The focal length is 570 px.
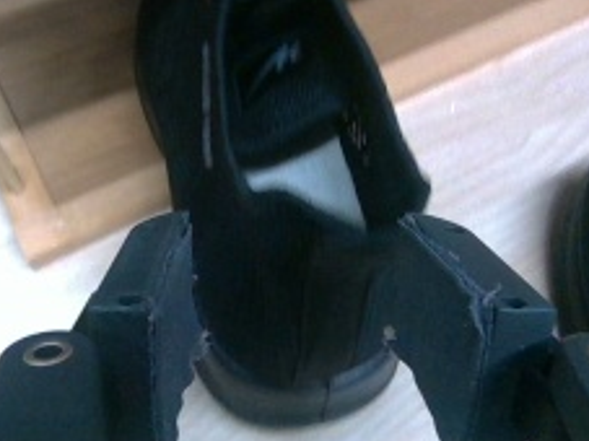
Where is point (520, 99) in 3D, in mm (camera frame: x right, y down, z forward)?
(120, -65, 317)

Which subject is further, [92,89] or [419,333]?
[92,89]

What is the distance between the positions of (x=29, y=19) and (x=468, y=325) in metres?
0.331

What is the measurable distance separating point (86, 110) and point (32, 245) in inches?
3.31

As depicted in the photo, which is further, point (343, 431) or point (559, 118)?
point (559, 118)

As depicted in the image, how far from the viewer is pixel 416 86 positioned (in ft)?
1.030

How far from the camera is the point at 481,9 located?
353 mm

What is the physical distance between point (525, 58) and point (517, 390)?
11.69 inches

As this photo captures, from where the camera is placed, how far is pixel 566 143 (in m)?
0.301

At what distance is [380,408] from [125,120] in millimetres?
186

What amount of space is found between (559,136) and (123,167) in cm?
22.2

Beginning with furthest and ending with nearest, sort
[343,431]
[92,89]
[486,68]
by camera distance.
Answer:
[486,68] → [92,89] → [343,431]

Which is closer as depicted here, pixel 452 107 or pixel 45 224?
pixel 45 224

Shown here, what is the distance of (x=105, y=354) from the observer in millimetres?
74

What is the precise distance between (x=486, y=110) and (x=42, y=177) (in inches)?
9.07

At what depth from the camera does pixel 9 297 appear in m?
0.234

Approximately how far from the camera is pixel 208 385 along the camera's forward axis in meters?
0.212

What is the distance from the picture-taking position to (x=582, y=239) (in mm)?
240

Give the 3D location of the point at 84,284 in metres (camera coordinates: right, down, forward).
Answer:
(-0.093, 0.028, 0.240)

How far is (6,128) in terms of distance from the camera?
0.275 metres

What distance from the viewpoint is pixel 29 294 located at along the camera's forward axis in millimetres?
236

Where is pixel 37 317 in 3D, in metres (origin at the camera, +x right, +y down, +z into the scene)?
(-0.110, 0.042, 0.230)

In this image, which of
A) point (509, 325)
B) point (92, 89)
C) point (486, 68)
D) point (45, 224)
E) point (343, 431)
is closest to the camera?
point (509, 325)
